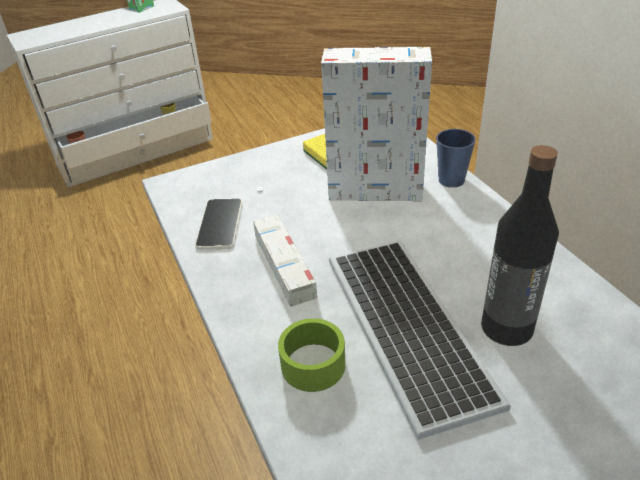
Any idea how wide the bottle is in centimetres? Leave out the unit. 7.3
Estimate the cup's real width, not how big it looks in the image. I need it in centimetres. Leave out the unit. 6.0
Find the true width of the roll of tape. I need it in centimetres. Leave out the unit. 8.8
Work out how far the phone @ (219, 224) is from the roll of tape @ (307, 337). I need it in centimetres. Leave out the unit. 33.3
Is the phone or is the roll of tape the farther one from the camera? phone
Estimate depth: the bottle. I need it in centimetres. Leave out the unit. 77.2
